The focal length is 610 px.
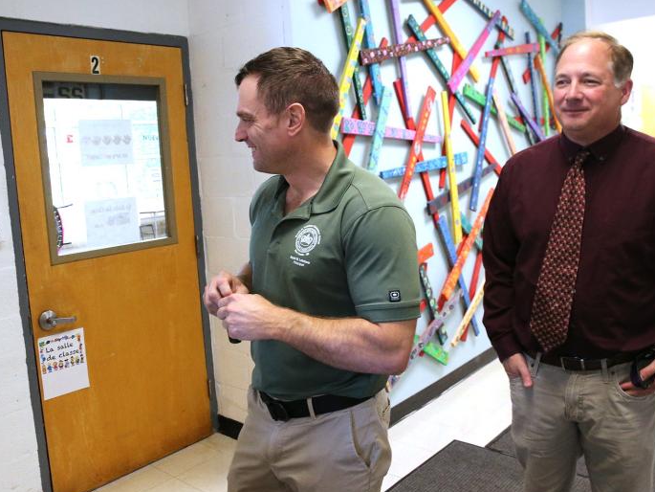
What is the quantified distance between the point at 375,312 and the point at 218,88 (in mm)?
1879

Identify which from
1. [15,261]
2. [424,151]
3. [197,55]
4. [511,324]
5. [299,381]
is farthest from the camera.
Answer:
[424,151]

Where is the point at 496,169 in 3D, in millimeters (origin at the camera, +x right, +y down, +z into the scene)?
(1129, -510, 4122)

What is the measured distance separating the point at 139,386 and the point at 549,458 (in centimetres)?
185

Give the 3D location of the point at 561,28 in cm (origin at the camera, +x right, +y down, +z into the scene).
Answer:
(192, -178, 504)

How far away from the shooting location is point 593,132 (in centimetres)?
158

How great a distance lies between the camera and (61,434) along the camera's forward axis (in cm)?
254

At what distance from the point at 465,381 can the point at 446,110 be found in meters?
1.65

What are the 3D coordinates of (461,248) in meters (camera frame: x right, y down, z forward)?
(0.82, 0.01, 3.78)

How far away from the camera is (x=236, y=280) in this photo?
4.71 feet

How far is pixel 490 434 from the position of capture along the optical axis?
3066 millimetres

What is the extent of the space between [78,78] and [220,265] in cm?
106

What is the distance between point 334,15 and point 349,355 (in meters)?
1.99

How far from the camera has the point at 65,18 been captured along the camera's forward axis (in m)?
2.41

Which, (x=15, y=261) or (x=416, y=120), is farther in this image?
(x=416, y=120)

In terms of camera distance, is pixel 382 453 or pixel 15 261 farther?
pixel 15 261

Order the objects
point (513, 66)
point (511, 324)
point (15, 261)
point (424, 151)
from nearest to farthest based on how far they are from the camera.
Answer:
1. point (511, 324)
2. point (15, 261)
3. point (424, 151)
4. point (513, 66)

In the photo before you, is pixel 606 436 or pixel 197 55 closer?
pixel 606 436

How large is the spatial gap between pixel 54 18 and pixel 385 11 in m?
1.58

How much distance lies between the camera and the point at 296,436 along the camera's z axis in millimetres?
1387

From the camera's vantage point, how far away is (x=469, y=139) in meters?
3.85

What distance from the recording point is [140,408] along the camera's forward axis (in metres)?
2.82

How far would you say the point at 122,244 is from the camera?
2.70 meters
